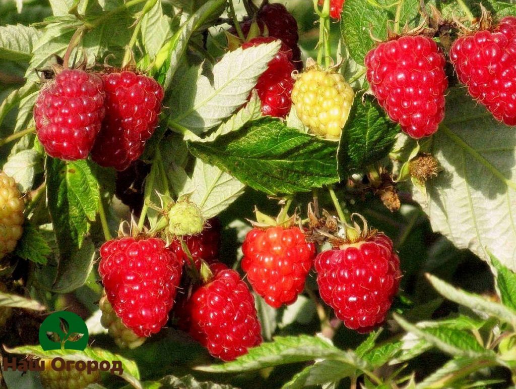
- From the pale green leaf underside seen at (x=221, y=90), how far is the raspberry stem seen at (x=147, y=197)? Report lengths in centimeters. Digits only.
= 3.6
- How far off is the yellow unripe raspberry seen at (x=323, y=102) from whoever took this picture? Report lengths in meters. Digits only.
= 0.283
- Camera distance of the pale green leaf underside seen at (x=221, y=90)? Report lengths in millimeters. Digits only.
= 298
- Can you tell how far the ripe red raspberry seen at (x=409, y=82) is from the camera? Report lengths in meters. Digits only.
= 0.274
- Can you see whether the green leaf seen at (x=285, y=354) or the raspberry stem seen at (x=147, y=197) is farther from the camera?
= raspberry stem
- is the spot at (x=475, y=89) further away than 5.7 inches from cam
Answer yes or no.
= Yes
